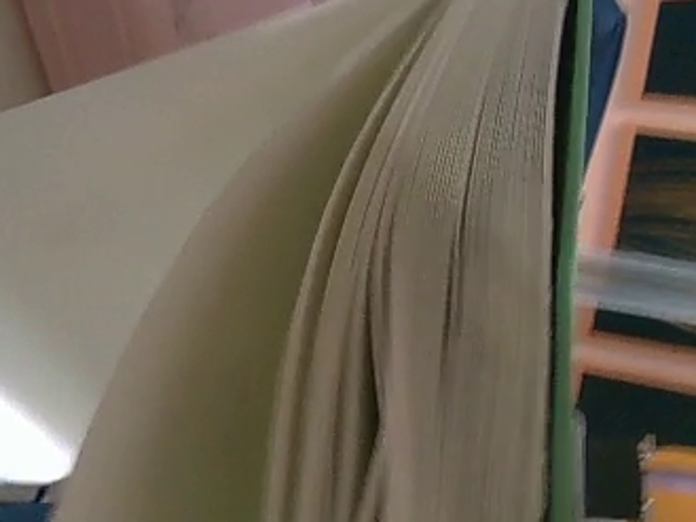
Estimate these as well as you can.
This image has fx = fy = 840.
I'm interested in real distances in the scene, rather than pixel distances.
<question>What is the distance between point (227,280) and point (515,144), measured point to point? Reply in plain English.</question>
<answer>The straight-line distance between point (227,280) and point (515,144) is 36 mm.</answer>
<question>Quick one: depth of point (627,275)? Reply in plain English.</question>
<answer>Point (627,275) sits 913 mm from the camera.</answer>
<question>between point (642,165) and point (176,510) which is further from camera
Reply in plain English.</question>
<answer>Of point (642,165) and point (176,510), the more remote from the camera is point (642,165).</answer>
<question>By what amount is point (37,495) deeper than point (227,280)? Reply in plain English.</question>
<answer>The camera's distance to point (37,495) is greater than its distance to point (227,280) by 96 mm.</answer>
<question>Estimate the camera's range to point (515,144). Reply in plain English.</question>
<answer>The z-distance from the camera to point (515,144) is 98 mm.</answer>
<question>Would point (593,518) be more than 400 mm from the camera in this shot? Write 1 for yes and 0 for no.</question>
<answer>0</answer>
